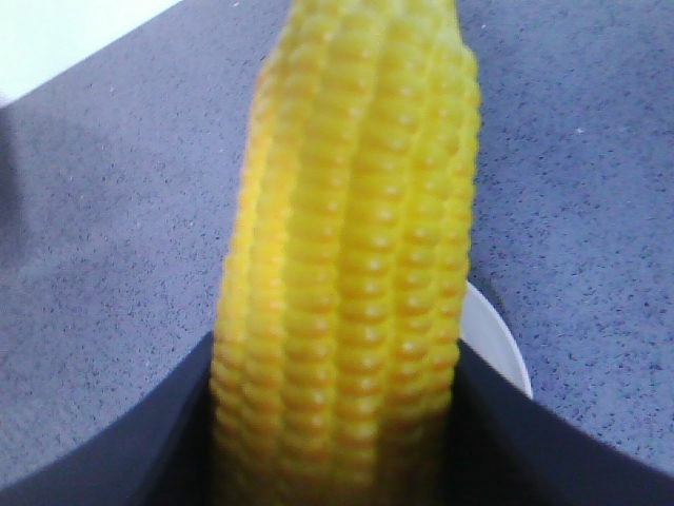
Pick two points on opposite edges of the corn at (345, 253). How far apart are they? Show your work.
Actual size: about 4.2 cm
Edges: (232, 240), (466, 267)
Size in pixels = sqrt((466 - 232)^2 + (267 - 240)^2) = 236 px
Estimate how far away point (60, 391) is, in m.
0.447
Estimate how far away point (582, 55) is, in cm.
33.8
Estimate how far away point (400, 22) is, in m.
0.081
